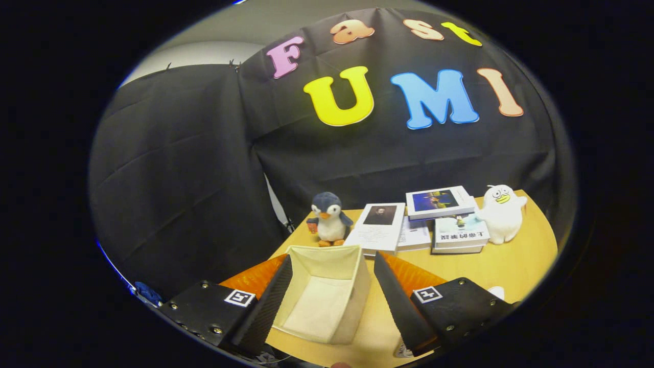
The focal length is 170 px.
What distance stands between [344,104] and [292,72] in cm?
40.3

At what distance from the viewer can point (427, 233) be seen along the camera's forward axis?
1.526ft

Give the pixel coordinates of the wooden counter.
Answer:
[516,266]

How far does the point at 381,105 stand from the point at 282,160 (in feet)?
2.178

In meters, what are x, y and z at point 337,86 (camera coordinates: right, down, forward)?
(0.026, -0.582, 0.666)

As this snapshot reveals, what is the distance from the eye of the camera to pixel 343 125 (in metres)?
0.755

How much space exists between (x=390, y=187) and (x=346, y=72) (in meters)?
0.699

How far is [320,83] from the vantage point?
0.683 metres

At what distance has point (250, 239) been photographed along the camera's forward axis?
35.24 inches

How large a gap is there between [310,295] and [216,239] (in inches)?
25.54

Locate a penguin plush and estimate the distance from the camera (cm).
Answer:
[329,220], 55.6 cm

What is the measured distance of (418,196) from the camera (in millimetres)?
575

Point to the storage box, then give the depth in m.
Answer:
(327, 291), 0.392 m

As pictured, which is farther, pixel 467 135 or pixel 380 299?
pixel 467 135

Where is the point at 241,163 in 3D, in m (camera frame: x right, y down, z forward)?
(-0.542, -0.183, 0.888)

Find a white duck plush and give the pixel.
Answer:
[500,212]

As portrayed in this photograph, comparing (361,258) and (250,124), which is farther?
(250,124)

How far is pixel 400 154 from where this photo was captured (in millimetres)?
717

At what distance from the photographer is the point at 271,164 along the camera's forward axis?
100.6 centimetres

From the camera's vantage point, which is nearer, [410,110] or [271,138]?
[410,110]

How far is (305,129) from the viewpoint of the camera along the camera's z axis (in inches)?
32.74
